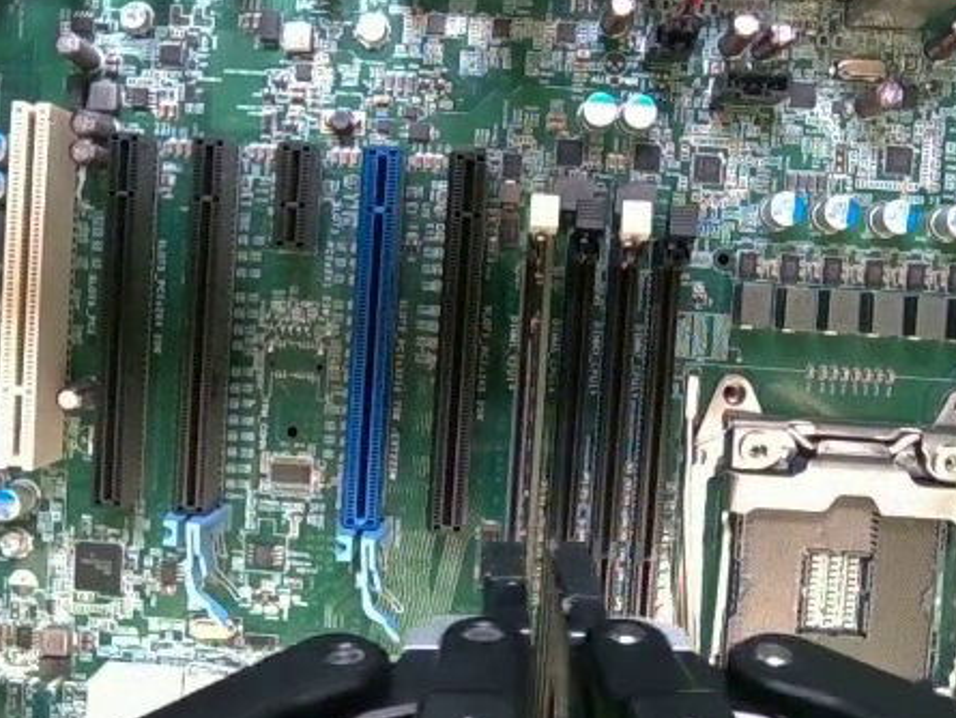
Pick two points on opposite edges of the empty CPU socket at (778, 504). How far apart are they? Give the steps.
Real size ≈ 6.4 cm
Opposite edges: (686, 487), (946, 537)
Size in the image = √((946 - 686)² + (537 - 487)²) = 265 px
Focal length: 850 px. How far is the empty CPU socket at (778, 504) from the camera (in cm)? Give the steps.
Distance = focal length · real size / size in the image = 850 · 6.4 / 265 = 20.5 cm
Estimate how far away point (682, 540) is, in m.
0.202
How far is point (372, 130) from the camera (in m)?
0.206
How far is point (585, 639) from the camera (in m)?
0.114
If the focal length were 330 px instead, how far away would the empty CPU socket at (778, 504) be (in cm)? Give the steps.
Distance = focal length · real size / size in the image = 330 · 6.4 / 265 = 8.0 cm
